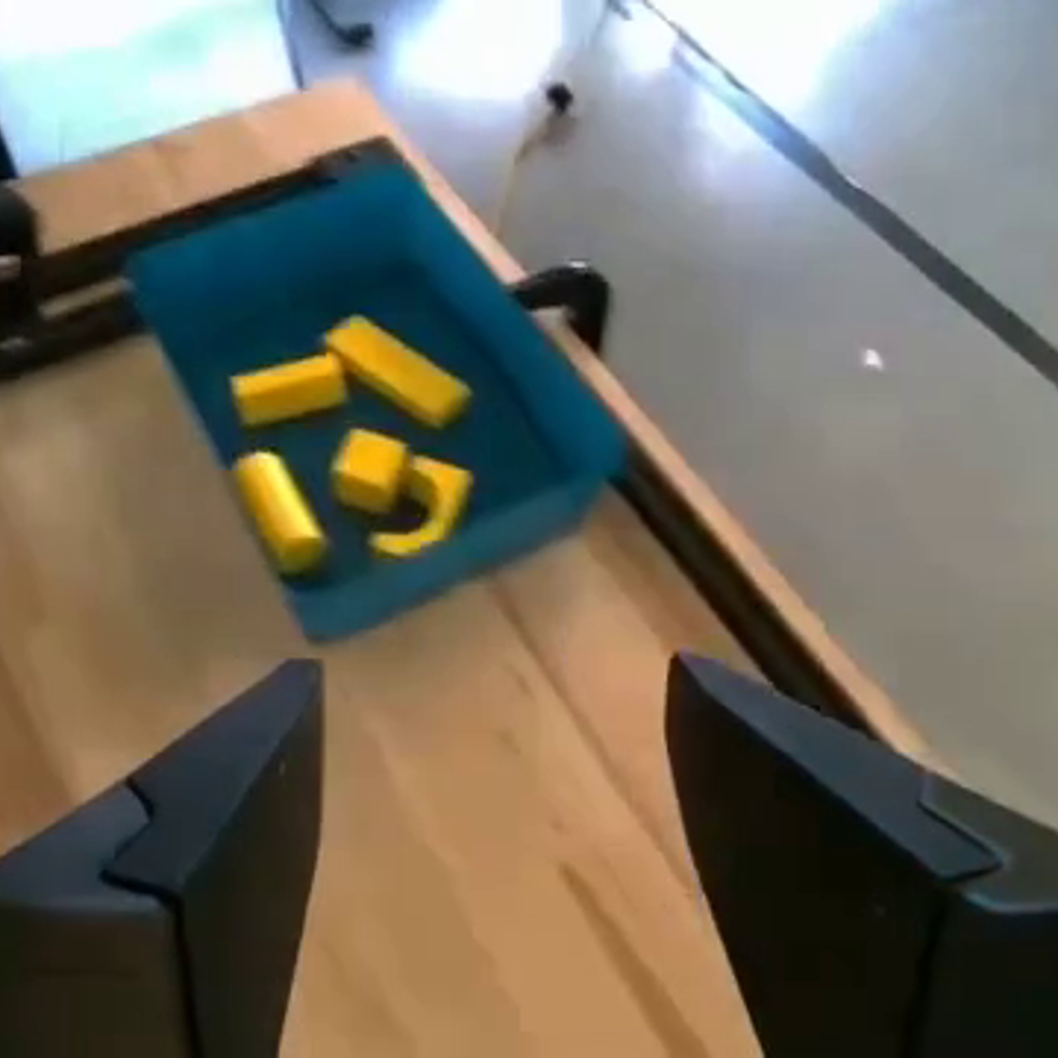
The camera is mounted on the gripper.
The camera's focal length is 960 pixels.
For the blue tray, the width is 191 mm.
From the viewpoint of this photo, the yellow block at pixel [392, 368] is 564 mm away.
